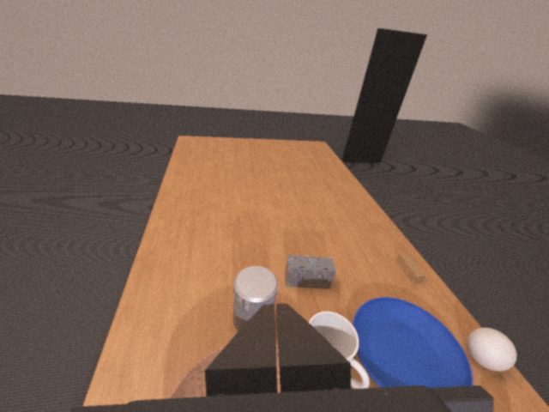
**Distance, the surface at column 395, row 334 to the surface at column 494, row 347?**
About 14.9 centimetres.

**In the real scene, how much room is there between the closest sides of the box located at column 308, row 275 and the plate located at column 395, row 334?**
About 7.3 centimetres.

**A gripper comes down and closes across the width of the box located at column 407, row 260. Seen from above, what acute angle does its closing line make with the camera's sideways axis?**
About 13 degrees.

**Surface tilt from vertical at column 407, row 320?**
About 69 degrees.

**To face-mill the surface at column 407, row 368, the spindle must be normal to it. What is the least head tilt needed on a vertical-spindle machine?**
About 0 degrees.

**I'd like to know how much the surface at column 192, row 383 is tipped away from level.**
About 70 degrees.

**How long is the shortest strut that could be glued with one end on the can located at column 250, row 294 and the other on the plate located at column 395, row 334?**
About 14.4 centimetres.

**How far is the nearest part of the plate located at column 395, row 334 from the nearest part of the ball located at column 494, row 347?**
About 1.5 centimetres.

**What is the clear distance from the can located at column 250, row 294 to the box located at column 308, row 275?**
About 6.6 centimetres.

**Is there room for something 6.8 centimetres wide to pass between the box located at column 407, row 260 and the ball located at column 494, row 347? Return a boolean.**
True

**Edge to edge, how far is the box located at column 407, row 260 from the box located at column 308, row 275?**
About 19.8 centimetres.

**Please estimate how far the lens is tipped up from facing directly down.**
About 56 degrees.

